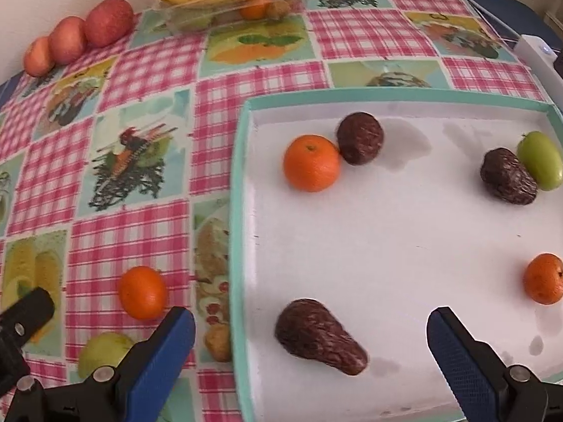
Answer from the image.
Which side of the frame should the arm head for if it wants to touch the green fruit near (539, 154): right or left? Right.
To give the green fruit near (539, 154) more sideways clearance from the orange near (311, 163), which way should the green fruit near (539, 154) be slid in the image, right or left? Right.
